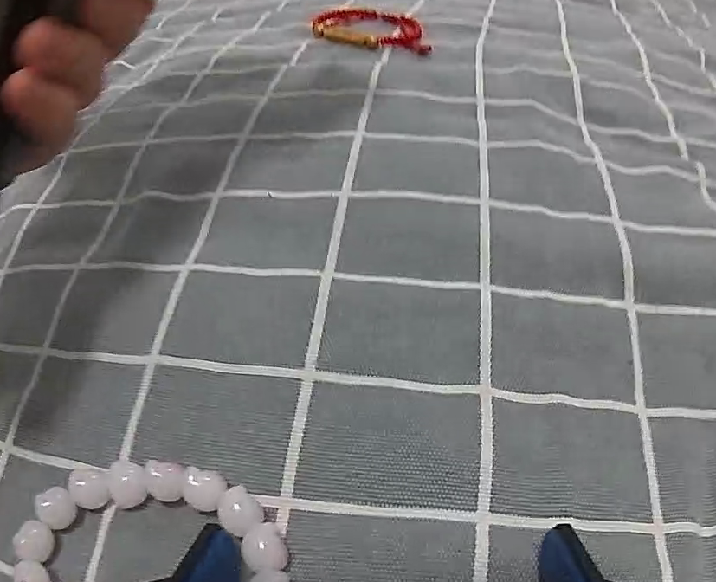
How far from the point at column 319, row 488 is the point at column 560, row 229?
[1] 4.7 in
[2] 7.6 in
[3] 12.2 in
[4] 2.9 in
-> [1]
How far from the point at column 243, row 119 is the point at column 113, row 442?
[1] 23.9 in
[2] 12.1 in
[3] 6.2 in
[4] 3.1 in
-> [3]
How far from the point at column 153, row 475 is the point at column 422, row 300?
[1] 3.7 in
[2] 10.2 in
[3] 16.9 in
[4] 6.1 in
-> [1]
does the camera sit more than 8 in from the point at column 319, row 488
[1] Yes
[2] No
-> [2]
